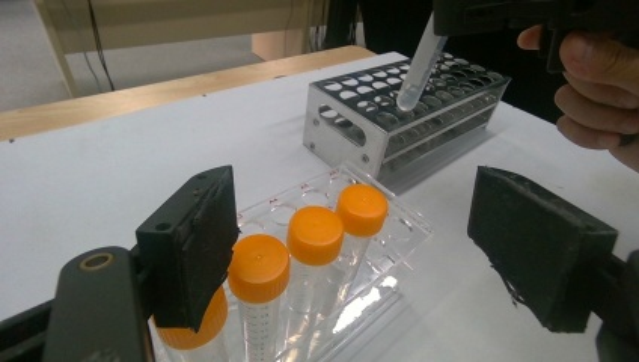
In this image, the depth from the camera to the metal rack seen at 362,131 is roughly 30.5 cm.
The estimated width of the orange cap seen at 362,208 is 2.0 cm.
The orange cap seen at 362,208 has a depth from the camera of 13.0 cm.
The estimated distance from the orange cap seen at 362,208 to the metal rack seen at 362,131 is 18.5 cm.
